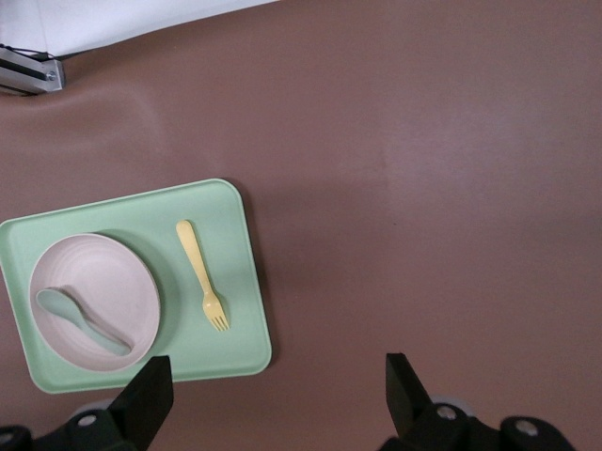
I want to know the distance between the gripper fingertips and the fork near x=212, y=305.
Estimated at 34.3 cm.
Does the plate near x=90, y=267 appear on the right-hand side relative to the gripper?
no
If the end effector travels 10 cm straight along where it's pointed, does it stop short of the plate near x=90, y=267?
yes
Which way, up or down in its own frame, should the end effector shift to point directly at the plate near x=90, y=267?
It's down in the gripper's frame.
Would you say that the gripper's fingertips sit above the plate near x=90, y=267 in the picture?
No.
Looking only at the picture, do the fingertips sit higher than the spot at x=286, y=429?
Yes.
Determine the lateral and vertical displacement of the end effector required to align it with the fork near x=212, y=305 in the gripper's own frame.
It's 10.8 cm left and 8.2 cm down.
